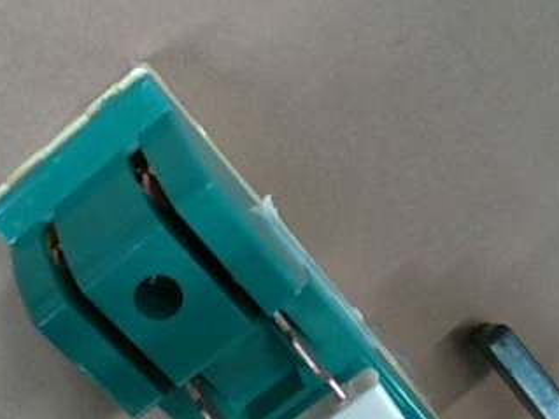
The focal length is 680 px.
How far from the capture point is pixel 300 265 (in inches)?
5.32

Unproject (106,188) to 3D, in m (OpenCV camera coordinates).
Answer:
(-0.032, -0.004, 0.125)

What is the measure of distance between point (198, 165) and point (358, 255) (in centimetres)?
6.6

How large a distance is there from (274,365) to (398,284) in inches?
2.04

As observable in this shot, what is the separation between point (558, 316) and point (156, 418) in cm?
11.2

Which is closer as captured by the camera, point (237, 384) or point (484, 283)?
point (237, 384)

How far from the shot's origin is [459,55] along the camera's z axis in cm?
16.3

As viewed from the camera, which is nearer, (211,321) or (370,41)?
(211,321)

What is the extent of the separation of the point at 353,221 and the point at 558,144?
0.055 m

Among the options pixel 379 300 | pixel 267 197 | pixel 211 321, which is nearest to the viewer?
pixel 211 321

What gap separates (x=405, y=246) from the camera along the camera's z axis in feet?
0.571

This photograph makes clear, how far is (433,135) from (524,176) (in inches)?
1.07

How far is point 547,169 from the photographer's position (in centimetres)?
17.5

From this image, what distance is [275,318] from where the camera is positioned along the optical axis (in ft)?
0.433

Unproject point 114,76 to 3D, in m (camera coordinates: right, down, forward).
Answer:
(-0.036, -0.029, 0.149)

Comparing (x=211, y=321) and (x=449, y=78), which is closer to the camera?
(x=211, y=321)

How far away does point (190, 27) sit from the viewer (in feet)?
0.491

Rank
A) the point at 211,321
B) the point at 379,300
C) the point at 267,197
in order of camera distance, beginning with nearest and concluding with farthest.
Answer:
the point at 211,321 < the point at 267,197 < the point at 379,300

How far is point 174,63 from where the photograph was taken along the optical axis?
0.495 ft

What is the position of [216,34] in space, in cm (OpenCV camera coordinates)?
(-1.4, -3.8, 15.1)

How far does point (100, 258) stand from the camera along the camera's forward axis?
0.115 meters

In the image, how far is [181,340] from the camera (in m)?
0.120

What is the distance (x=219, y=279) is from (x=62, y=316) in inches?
1.12
